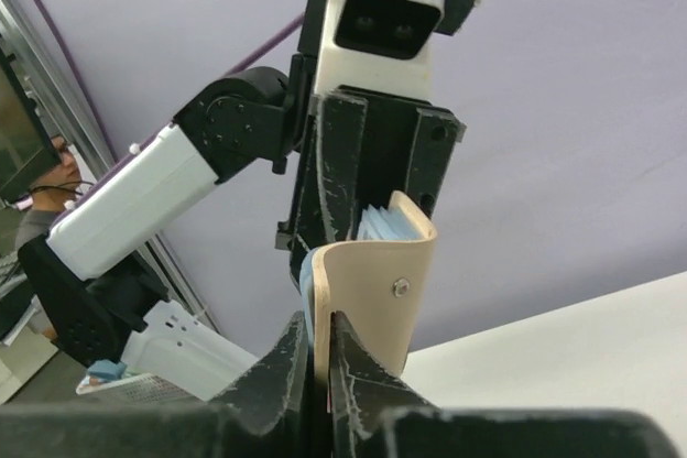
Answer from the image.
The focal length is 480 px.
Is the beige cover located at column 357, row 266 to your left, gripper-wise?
No.
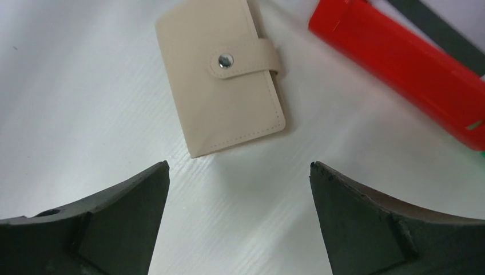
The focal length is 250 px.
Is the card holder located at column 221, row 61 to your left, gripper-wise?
Yes.
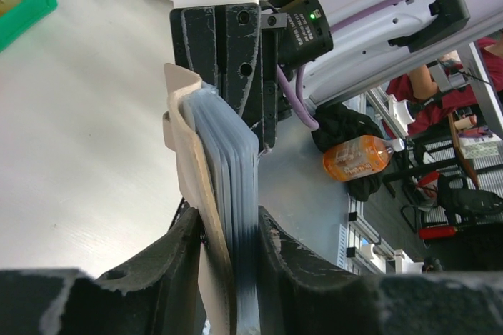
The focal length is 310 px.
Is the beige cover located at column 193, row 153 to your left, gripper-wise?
Yes.
